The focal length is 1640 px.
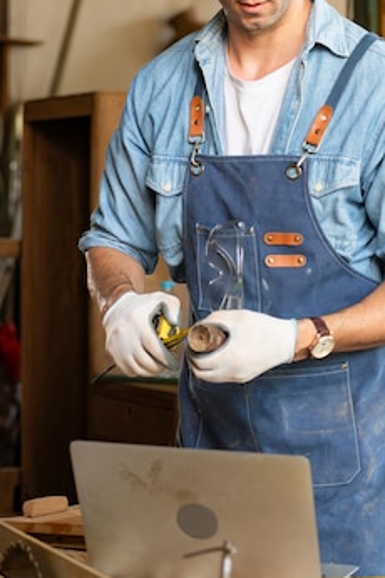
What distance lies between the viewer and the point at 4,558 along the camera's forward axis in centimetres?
245

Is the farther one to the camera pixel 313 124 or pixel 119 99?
pixel 119 99

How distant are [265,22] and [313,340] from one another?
0.54m

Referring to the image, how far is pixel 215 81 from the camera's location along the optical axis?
270 centimetres

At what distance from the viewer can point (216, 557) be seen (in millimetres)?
2205

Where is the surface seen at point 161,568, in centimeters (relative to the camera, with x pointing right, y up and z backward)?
(-4, -38, -226)

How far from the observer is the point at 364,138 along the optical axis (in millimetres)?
2552

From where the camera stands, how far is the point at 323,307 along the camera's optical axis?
8.47 feet

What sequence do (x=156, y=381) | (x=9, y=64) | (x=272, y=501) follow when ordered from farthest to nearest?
(x=9, y=64) > (x=156, y=381) > (x=272, y=501)

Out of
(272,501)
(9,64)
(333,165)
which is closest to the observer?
(272,501)

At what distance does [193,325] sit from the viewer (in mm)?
2389

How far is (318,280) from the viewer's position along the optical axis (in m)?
2.58

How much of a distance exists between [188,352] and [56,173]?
3.13 metres

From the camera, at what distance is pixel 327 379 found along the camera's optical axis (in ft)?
8.37

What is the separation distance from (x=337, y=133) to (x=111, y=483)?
705 mm

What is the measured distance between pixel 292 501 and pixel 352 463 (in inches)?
20.1

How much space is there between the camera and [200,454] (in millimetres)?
2109

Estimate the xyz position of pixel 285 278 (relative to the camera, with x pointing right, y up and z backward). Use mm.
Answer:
(146, 16, -2579)

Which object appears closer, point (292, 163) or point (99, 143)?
point (292, 163)

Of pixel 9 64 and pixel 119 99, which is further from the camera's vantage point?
pixel 9 64

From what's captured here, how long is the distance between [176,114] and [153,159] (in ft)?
0.28

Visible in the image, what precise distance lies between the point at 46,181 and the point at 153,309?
3053 millimetres

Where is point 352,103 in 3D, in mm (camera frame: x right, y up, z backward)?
(252, 292, -2575)
